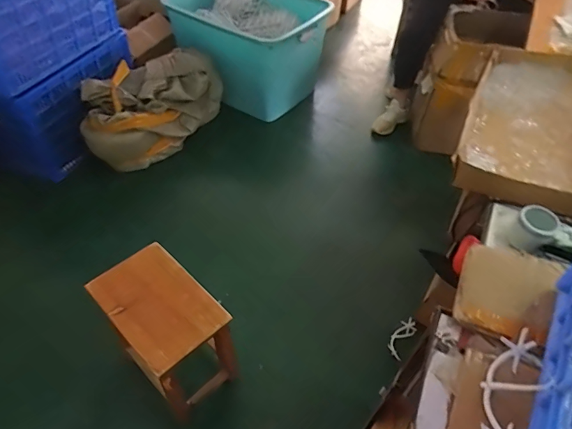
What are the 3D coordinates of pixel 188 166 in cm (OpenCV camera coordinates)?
(-43.9, -21.0, 185.5)

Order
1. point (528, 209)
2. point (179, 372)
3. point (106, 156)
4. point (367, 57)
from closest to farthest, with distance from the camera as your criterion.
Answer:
1. point (528, 209)
2. point (179, 372)
3. point (106, 156)
4. point (367, 57)

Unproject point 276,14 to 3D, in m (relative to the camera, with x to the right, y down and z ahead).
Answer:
(-0.044, -0.875, 1.866)

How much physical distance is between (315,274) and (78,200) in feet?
3.556

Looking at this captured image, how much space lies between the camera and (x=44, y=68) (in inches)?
58.49

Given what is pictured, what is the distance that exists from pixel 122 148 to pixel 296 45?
823 mm

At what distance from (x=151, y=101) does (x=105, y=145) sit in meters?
0.245

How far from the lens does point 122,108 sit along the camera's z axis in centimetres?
159.7

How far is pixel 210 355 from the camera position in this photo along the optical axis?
3.551 feet

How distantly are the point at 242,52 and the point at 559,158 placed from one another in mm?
1295

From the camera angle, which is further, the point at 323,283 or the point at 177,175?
the point at 177,175

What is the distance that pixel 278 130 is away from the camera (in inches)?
78.42

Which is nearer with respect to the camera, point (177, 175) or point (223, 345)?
point (223, 345)

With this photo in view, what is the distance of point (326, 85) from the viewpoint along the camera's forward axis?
2206 millimetres

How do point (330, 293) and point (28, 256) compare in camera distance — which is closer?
point (330, 293)

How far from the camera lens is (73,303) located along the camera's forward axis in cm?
177.8

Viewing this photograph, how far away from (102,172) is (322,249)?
0.989 metres

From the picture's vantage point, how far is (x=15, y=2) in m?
1.365

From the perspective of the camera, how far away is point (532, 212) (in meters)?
0.654

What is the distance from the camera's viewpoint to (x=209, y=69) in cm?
173.9

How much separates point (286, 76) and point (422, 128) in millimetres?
622

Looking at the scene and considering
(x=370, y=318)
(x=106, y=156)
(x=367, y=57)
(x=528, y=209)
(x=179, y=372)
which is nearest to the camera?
(x=528, y=209)

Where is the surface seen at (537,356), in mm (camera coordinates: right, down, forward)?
(316, 180, 531)
